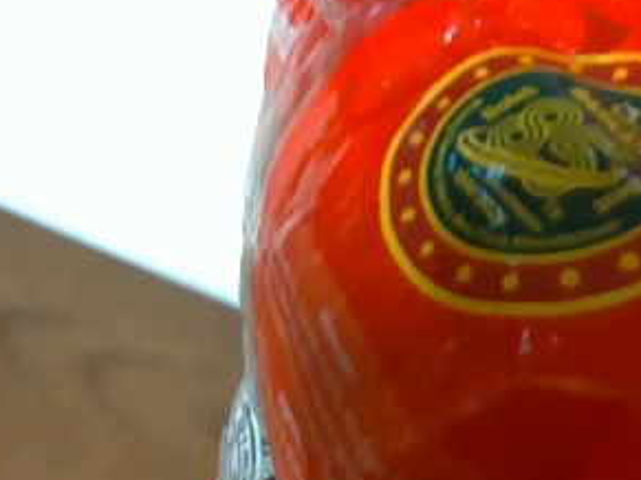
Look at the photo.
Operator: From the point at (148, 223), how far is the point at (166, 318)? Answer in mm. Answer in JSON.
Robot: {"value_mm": 79}
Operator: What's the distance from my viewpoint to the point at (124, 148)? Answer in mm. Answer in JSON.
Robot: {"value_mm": 550}
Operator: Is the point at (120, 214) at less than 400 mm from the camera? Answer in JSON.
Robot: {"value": false}
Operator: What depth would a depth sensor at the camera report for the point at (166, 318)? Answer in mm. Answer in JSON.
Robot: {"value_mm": 589}
